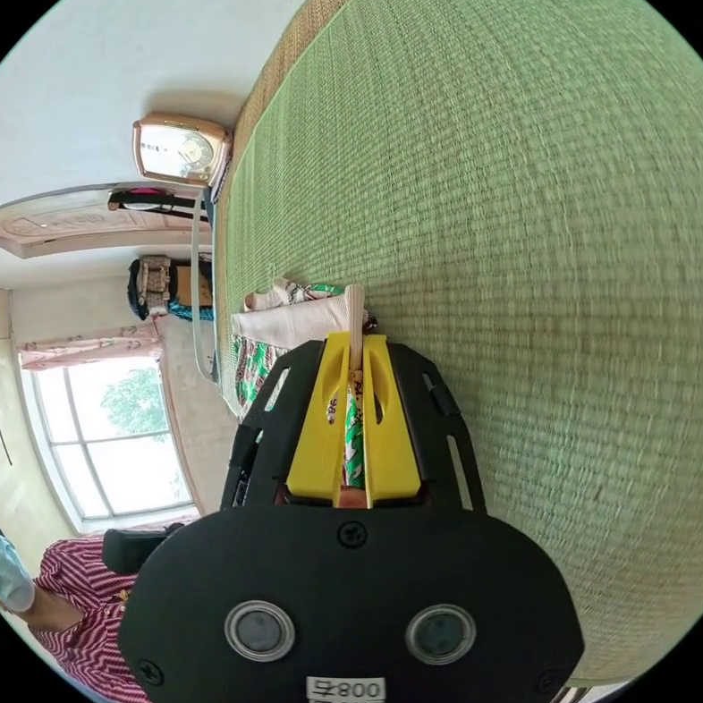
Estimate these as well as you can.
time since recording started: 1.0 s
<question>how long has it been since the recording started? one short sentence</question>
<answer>it's been 1.0 s since the recording started.</answer>
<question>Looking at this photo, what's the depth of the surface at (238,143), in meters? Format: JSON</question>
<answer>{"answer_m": 0.482}</answer>
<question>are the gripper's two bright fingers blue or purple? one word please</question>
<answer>yellow</answer>
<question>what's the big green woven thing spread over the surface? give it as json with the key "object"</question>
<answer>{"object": "woven mat"}</answer>
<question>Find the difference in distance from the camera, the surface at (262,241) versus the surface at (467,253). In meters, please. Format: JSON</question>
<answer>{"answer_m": 0.243}</answer>
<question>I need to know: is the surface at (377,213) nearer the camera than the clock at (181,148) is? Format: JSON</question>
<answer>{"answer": true}</answer>
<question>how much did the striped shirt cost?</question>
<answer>i can't tell the shirt's price from a photo.</answer>
